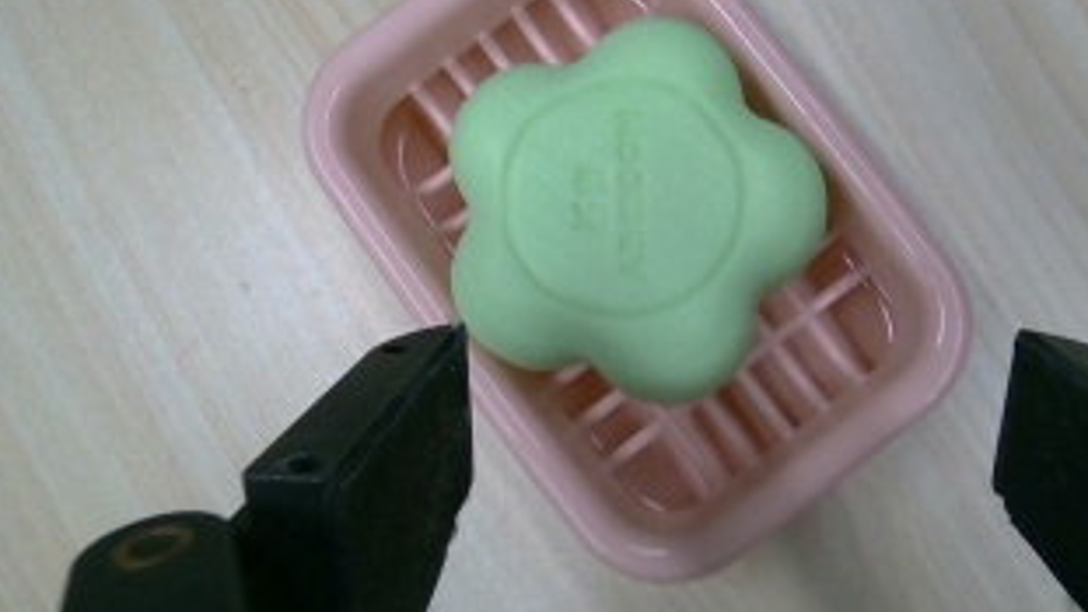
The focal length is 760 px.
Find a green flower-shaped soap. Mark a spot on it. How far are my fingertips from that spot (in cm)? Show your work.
Where the fingertips would meet: pixel (720, 358), depth ≈ 11.2 cm
Green flower-shaped soap: pixel (634, 211), depth ≈ 11.9 cm
Ahead = object depth - fingertip depth = 11.9 - 11.2 = 0.7 cm
Right of the fingertips ≈ -1.3 cm
Down from the fingertips ≈ -2.3 cm
Straight-line distance = √(ahead² + right² + down²) = √(0.7² + (-1.3)² + (-2.3)²) = 2.7 cm
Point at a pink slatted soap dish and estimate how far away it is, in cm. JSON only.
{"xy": [900, 288], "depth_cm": 14.1}
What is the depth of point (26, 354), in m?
0.178
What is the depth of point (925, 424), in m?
0.167
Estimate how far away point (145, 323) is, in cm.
17.7
